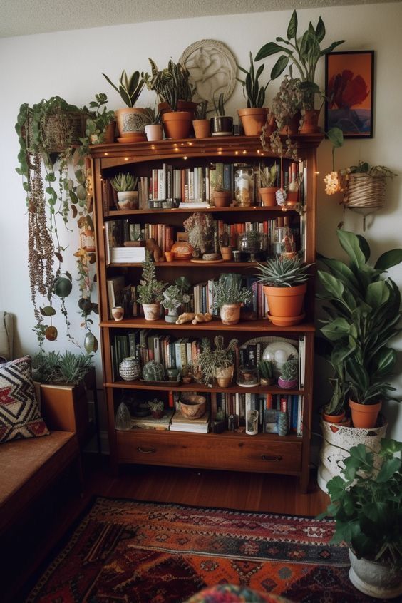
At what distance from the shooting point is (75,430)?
2543 mm

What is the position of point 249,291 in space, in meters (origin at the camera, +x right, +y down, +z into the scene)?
(0.27, -0.05, 2.56)

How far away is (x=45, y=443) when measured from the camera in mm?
2385

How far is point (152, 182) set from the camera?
264 cm

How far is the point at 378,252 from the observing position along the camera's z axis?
8.50ft

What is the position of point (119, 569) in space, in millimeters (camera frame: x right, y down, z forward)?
(-363, 1191, 2047)

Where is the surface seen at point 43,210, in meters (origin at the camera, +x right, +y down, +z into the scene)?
(-0.94, -0.54, 2.73)

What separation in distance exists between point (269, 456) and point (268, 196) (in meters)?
1.43

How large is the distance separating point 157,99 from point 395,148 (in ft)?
4.44

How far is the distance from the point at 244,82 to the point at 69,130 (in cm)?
100

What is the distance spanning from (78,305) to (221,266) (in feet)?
3.18

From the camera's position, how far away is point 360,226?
258 cm

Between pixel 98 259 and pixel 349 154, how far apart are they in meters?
1.51

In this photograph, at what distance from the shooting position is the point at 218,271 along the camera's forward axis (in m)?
2.79

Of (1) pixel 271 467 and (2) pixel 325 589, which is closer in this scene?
(2) pixel 325 589

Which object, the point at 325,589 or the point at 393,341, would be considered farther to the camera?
the point at 393,341

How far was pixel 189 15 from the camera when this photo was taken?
2516 mm

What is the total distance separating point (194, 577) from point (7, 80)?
2.91 m

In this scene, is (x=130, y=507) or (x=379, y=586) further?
(x=130, y=507)

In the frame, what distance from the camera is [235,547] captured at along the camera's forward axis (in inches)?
85.1

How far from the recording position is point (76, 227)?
2.90 m
